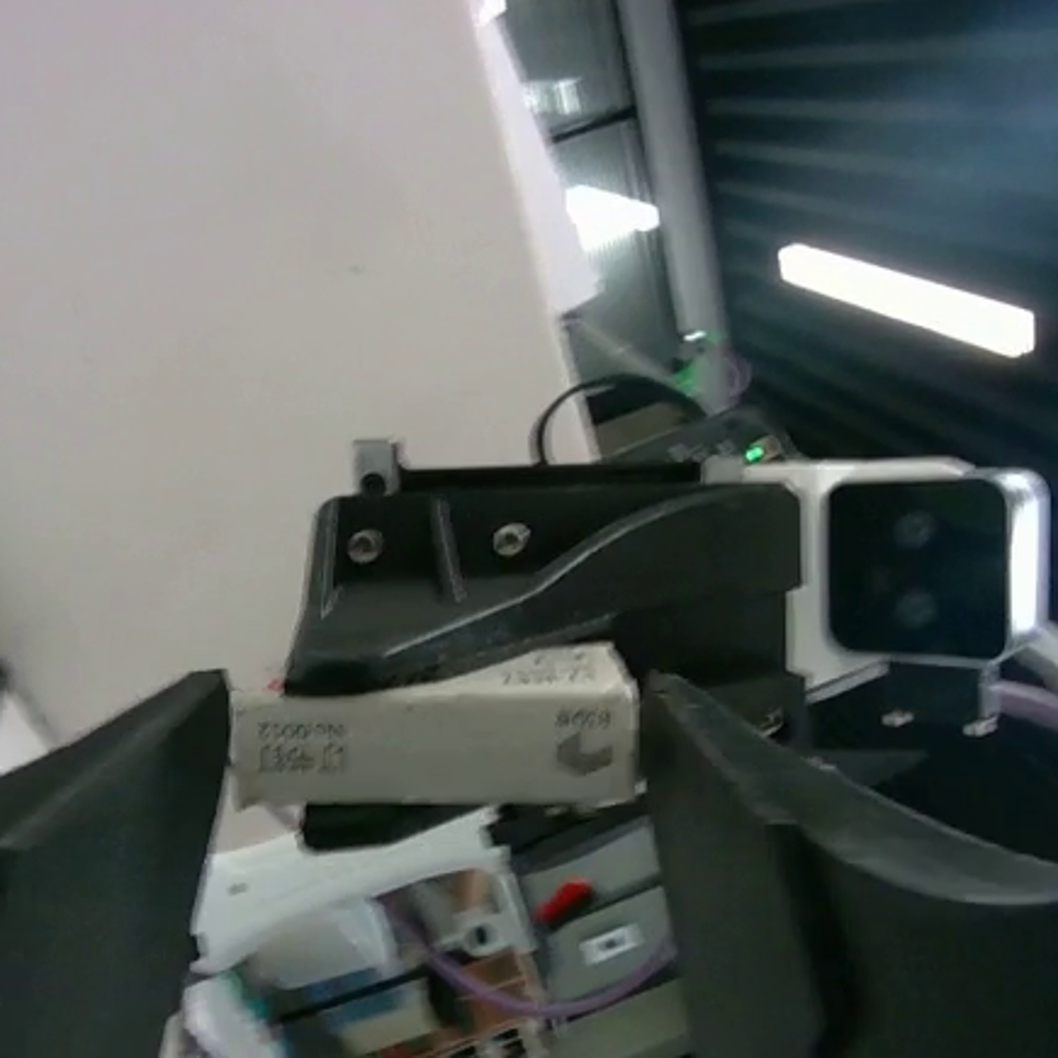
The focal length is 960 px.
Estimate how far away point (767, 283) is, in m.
4.262
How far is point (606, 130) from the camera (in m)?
4.134
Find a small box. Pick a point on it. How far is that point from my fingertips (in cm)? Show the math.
Where the fingertips would meet: pixel (425, 691), depth ≈ 14.9 cm
Small box: pixel (538, 728), depth ≈ 13.1 cm
Ahead = object depth - fingertip depth = 13.1 - 14.9 = -1.8 cm
Right of the fingertips ≈ 1.6 cm
Down from the fingertips ≈ 0.3 cm
Distance = √(ahead² + right² + down²) = √((-1.8)² + 1.6² + 0.3²) = 2.4 cm
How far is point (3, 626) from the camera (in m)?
0.810
